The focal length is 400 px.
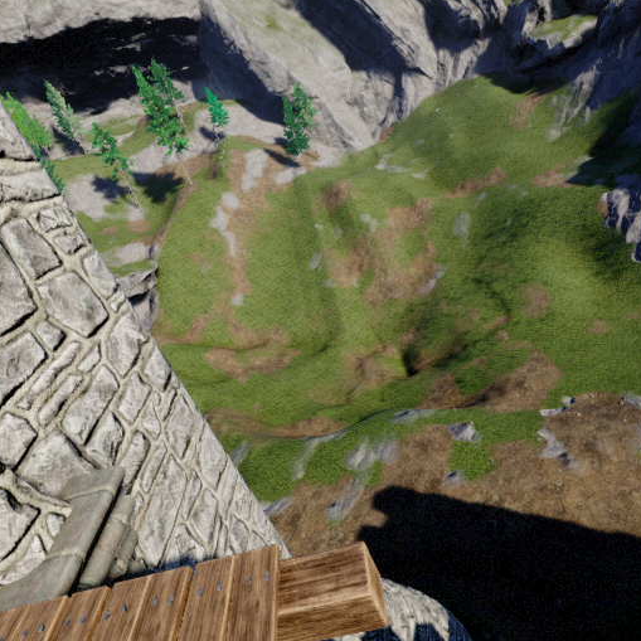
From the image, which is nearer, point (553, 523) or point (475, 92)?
point (553, 523)

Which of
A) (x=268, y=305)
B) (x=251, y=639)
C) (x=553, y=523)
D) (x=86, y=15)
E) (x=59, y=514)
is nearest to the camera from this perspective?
(x=251, y=639)

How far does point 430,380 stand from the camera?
36.2 metres

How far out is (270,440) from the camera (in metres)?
31.0

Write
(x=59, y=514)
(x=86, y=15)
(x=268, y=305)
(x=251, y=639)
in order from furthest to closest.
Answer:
(x=86, y=15) → (x=268, y=305) → (x=59, y=514) → (x=251, y=639)

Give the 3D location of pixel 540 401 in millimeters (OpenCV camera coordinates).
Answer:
(14805, 5423, 27403)

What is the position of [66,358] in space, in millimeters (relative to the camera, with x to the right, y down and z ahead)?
(-2540, 377, 3977)

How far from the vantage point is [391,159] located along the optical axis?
66.8m

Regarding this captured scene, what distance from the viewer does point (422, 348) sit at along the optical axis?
135 feet

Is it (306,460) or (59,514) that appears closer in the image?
(59,514)

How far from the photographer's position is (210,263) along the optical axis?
178 feet

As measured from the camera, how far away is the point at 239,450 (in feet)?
101

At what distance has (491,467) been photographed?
73.4ft

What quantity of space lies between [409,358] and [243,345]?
64.2 ft

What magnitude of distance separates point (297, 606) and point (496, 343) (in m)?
37.1

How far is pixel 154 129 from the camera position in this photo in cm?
5733

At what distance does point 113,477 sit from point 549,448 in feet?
80.0

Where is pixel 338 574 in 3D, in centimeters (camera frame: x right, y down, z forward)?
(9, 132, 210)

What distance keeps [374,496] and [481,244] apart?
111 feet

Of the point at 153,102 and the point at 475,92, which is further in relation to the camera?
the point at 475,92

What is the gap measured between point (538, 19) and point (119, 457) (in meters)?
79.3

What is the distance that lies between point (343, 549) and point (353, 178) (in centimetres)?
6250

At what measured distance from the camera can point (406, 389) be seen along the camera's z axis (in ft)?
120
